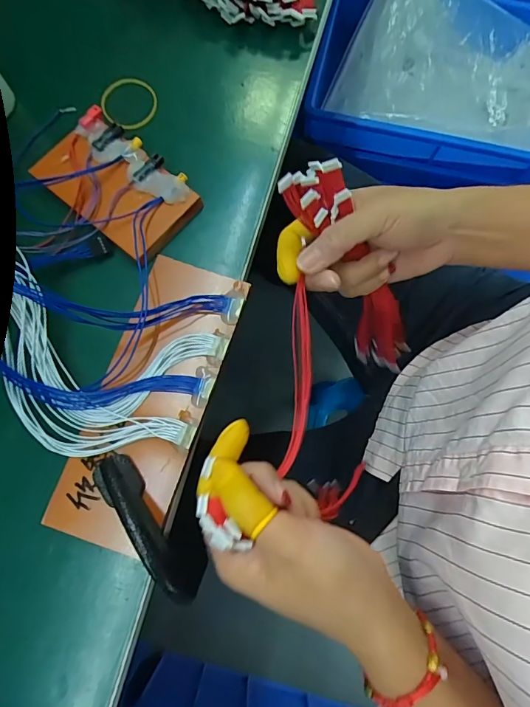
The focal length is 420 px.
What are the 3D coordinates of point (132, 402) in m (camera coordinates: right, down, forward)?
(-0.090, 0.033, 0.287)

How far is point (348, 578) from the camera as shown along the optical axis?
8.96 inches

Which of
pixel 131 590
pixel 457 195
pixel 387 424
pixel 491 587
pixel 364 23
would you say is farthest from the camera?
pixel 364 23

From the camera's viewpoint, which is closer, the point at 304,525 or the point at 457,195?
the point at 304,525

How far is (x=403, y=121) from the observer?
642mm

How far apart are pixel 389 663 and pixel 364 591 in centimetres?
3.9

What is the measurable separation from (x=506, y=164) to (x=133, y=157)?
0.582m

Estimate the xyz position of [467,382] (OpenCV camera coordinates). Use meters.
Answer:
(0.147, 0.021, 0.305)

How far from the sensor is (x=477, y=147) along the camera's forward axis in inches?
24.75

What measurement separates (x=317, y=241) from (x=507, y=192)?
15.5cm

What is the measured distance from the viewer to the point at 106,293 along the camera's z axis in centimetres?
33.5

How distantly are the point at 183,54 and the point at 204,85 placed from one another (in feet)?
0.162

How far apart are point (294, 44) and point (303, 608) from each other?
0.436 meters

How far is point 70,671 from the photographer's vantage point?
0.257 m

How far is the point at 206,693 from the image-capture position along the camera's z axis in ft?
2.393

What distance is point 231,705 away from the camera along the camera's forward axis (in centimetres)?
72.1

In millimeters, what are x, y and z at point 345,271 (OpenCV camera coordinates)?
(61, -61, 316)

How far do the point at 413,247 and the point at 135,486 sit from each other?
254 millimetres

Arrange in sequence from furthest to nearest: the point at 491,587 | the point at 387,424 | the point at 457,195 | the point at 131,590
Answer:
the point at 387,424 > the point at 457,195 > the point at 131,590 > the point at 491,587

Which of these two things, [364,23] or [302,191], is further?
[364,23]

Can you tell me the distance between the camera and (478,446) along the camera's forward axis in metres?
0.246

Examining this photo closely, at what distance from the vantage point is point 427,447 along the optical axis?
31.6 cm

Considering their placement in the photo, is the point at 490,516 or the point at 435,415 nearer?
the point at 490,516
